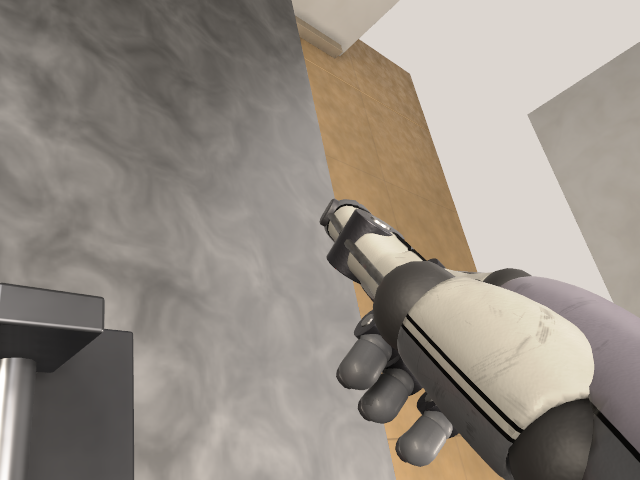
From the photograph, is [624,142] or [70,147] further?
[624,142]

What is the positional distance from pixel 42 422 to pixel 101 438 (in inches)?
1.23

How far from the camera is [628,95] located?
15.269 feet

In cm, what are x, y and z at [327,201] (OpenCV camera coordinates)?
(0.9, -4.7, 65.4)

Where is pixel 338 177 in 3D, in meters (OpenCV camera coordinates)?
(0.081, -0.274, 2.342)

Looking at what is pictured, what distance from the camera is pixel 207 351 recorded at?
1.429 ft

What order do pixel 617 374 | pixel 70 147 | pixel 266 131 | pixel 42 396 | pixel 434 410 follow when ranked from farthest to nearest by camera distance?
pixel 266 131
pixel 70 147
pixel 42 396
pixel 434 410
pixel 617 374

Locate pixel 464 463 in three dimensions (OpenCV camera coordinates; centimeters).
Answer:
(54.9, 84.9, 202.6)

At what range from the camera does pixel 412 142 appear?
3068 millimetres

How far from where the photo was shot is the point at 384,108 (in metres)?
3.016

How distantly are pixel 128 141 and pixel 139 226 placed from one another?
0.286 feet

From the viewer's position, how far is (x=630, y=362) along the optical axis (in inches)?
2.88

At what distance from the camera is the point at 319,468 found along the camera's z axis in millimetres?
460

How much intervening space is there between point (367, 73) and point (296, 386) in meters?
2.829

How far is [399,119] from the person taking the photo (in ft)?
10.141

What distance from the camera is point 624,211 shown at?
4476 mm

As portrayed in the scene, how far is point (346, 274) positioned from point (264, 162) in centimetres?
49.2

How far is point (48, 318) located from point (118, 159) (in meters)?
0.267

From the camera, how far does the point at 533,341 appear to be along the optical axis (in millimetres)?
80

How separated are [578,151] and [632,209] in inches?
29.33

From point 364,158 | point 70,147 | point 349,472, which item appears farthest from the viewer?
point 364,158

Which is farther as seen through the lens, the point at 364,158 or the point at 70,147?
the point at 364,158

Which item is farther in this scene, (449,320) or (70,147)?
(70,147)
